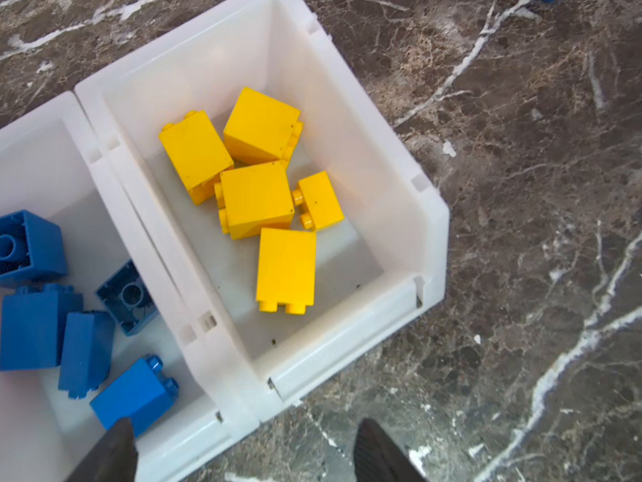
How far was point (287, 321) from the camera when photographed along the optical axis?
22.6cm

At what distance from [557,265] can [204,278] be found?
0.756 feet

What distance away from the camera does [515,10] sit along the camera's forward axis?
301mm

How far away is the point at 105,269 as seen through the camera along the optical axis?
0.21 metres

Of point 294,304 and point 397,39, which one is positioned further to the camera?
point 397,39

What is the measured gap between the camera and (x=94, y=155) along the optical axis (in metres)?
0.14

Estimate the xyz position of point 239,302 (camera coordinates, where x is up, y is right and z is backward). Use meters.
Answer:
(-0.037, -0.054, -0.221)

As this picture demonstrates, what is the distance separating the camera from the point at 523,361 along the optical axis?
25.4 centimetres

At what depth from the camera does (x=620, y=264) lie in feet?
0.91

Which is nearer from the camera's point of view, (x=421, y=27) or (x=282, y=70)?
(x=282, y=70)

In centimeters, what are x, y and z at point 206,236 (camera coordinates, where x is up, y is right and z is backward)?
(0.3, -7.7, -22.4)

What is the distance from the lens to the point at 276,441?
0.707 feet

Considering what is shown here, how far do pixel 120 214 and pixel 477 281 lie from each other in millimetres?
221

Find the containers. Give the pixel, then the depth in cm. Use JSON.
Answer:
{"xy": [431, 216], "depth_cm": 17.3}

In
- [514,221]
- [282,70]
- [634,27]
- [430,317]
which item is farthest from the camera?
[634,27]

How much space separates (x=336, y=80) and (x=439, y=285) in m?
0.11

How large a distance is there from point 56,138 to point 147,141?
2.29 inches

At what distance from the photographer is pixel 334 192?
0.24m
